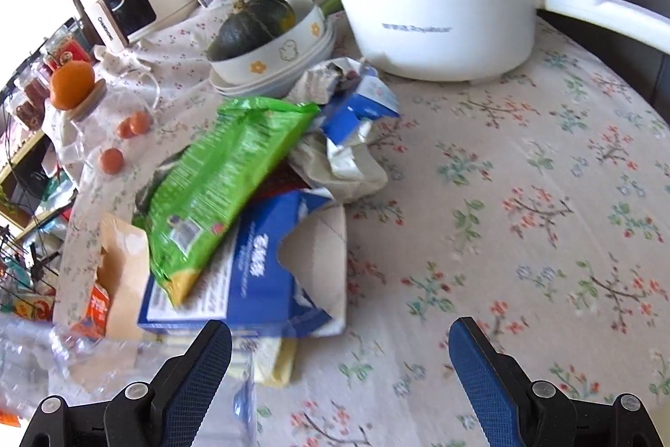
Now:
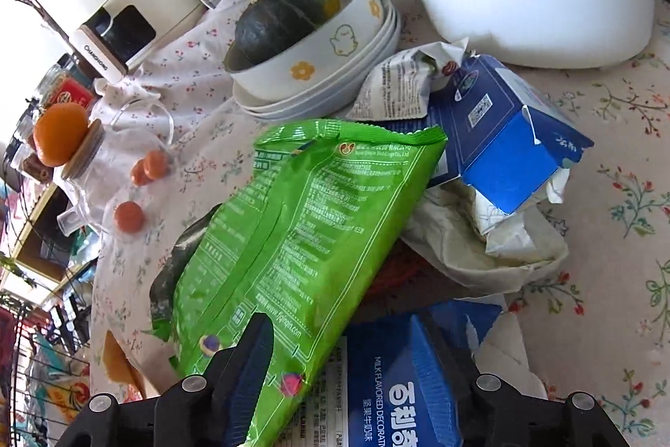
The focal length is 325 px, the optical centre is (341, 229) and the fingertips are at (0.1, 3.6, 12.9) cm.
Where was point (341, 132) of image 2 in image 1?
[269, 105]
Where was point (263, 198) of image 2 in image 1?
[218, 140]
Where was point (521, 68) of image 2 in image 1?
[406, 79]
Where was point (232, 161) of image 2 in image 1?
[200, 125]
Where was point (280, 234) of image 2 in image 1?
[224, 158]
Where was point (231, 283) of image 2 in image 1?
[191, 187]
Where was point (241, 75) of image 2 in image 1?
[217, 64]
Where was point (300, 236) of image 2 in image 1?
[235, 158]
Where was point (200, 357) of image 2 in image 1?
[166, 228]
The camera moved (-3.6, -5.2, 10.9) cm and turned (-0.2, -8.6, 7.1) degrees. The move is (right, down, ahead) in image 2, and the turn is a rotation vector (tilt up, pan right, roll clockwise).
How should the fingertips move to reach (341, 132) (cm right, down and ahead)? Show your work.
Same point in image 1: (269, 105)
Lens distortion: too large to triangulate
Depth ≈ 14.3 cm
Right of the camera = (x - centre x) × depth / focal length = (341 - 341) × 14.3 / 325 = 0.0 cm
Down from the camera = (y - centre y) × depth / focal length = (132 - 229) × 14.3 / 325 = -4.3 cm
Offset = (right, down, depth) - fingertips = (0.0, -4.3, 14.3) - (0.1, 3.6, 12.9) = (-0.1, -7.9, 1.4) cm
Would the fingertips close on that exact spot? no
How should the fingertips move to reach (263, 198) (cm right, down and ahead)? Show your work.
Same point in image 1: (218, 140)
Lens distortion: too large to triangulate
Depth ≈ 16.4 cm
Right of the camera = (x - centre x) × depth / focal length = (263 - 341) × 16.4 / 325 = -3.9 cm
Down from the camera = (y - centre y) × depth / focal length = (198 - 229) × 16.4 / 325 = -1.6 cm
Offset = (right, down, depth) - fingertips = (-3.9, -1.6, 16.4) - (0.1, 3.6, 12.9) = (-4.0, -5.2, 3.5) cm
Would the fingertips close on that exact spot? no
